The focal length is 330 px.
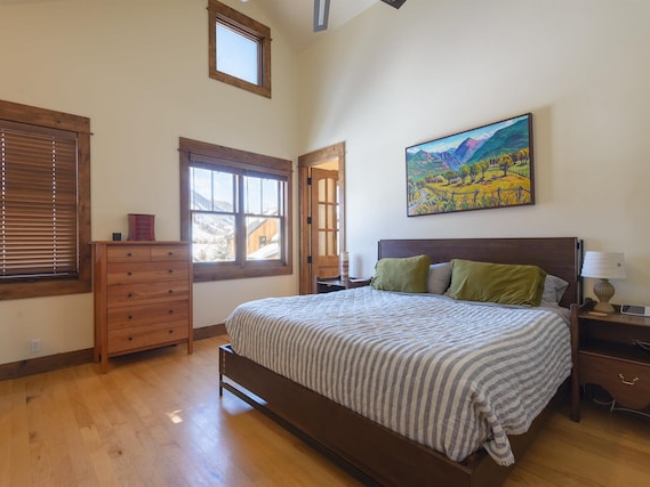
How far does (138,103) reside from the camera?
353 centimetres

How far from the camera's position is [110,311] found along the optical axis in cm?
295

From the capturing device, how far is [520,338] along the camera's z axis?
163 centimetres

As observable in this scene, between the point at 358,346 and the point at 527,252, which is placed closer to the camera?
the point at 358,346

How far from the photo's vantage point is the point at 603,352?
6.74 ft

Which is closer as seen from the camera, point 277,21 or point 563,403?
point 563,403

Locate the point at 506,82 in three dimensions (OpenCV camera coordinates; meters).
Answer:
(1.58, -1.40, 2.88)

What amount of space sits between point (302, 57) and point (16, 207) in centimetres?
399

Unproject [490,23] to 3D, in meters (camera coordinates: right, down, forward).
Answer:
(1.49, -1.98, 2.98)

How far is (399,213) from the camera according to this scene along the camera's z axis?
3733 mm

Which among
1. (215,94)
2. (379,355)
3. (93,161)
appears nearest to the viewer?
(379,355)

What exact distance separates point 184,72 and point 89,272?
2.45 meters

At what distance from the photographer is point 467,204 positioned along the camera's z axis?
3.10 m

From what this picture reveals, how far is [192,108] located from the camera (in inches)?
154

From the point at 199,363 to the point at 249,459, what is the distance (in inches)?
65.0

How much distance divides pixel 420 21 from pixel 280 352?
3.61m

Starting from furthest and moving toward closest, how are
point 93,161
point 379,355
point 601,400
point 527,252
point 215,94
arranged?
point 215,94 → point 93,161 → point 527,252 → point 601,400 → point 379,355

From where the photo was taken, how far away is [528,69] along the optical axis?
276cm

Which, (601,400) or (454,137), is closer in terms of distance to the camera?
(601,400)

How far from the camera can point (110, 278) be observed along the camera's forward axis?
9.66 ft

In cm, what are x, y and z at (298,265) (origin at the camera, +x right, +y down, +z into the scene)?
(-39, 32, 496)

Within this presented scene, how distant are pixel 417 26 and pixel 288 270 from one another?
337cm

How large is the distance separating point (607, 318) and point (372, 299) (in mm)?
1512
